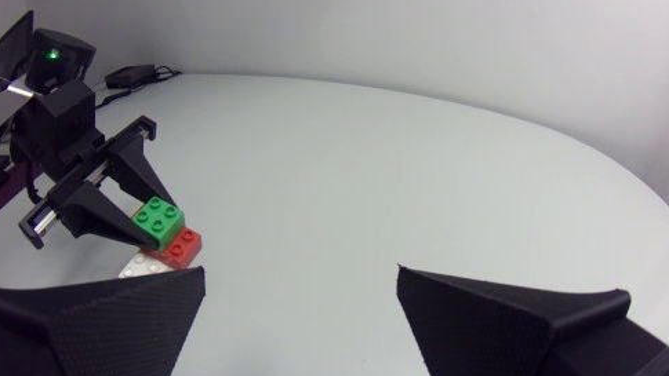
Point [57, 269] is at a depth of 11 inches.
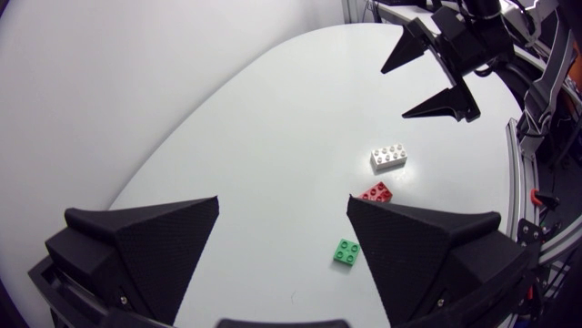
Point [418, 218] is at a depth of 2 inches.
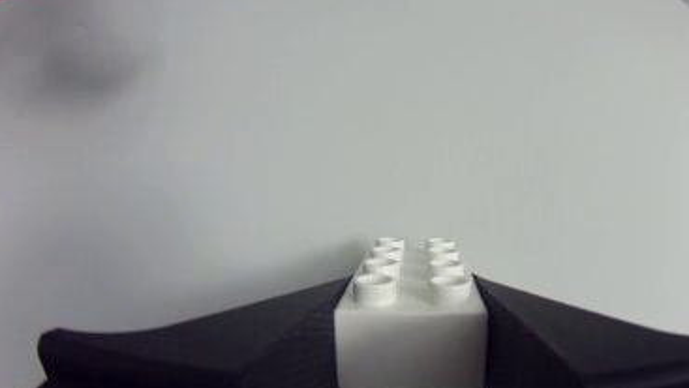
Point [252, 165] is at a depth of 7 inches.
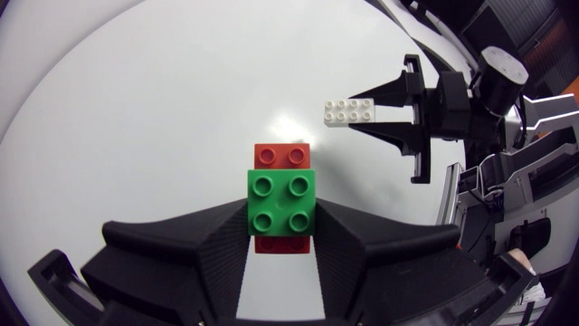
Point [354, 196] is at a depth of 12 inches.
